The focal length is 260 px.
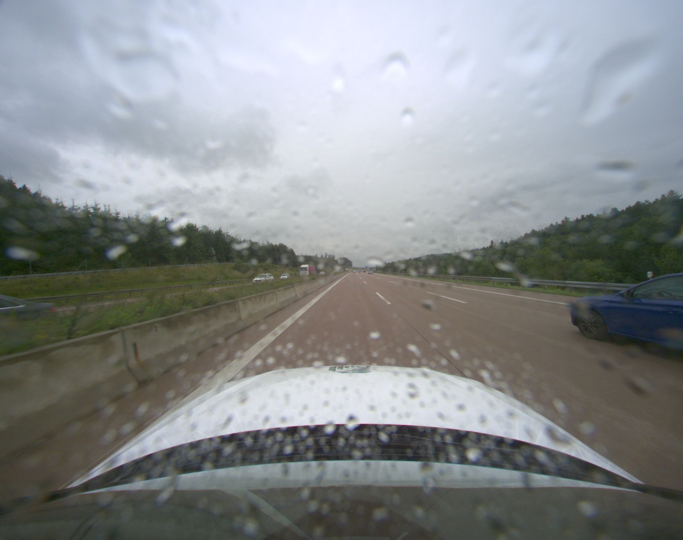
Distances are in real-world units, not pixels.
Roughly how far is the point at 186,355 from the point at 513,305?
11294 mm

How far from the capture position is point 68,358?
2745 millimetres

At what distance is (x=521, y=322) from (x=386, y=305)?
491cm

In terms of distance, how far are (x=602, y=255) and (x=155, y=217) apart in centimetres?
8626

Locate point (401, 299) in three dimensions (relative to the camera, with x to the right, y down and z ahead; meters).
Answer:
(2.82, 1.57, 13.01)

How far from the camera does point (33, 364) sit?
2459 mm

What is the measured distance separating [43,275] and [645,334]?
135 ft

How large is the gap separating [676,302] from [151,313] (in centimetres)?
849

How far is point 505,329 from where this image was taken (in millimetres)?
6359

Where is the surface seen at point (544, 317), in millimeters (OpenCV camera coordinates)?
(6087, 1488, 7871)

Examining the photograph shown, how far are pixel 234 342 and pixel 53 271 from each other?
4177cm

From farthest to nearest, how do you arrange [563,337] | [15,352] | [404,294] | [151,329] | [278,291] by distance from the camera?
[404,294]
[278,291]
[563,337]
[151,329]
[15,352]

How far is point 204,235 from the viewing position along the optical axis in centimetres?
7746

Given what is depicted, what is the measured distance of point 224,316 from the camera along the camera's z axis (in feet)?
20.0

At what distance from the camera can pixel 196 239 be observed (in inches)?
2601

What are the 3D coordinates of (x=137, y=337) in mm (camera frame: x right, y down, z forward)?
(-2963, 970, 3624)

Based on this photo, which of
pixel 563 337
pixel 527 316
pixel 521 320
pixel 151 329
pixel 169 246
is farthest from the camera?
pixel 169 246

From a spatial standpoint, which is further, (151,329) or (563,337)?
(563,337)

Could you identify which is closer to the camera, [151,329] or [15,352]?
[15,352]

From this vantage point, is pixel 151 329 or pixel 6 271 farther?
pixel 6 271

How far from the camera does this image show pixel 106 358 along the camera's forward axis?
3168 millimetres

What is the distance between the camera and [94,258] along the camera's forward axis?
120ft

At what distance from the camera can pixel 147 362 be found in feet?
12.2
